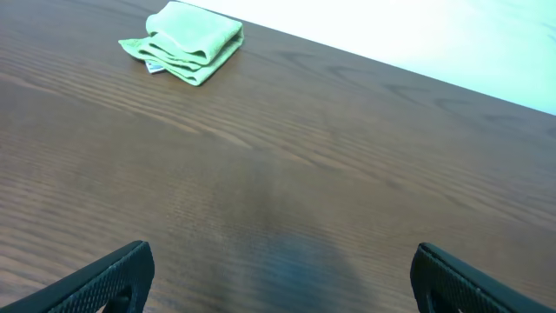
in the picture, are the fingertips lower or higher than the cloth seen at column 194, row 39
lower
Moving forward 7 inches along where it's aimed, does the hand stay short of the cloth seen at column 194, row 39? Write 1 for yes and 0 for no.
1
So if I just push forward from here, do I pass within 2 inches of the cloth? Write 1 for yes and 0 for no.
0
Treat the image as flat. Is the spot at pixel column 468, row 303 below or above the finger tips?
below
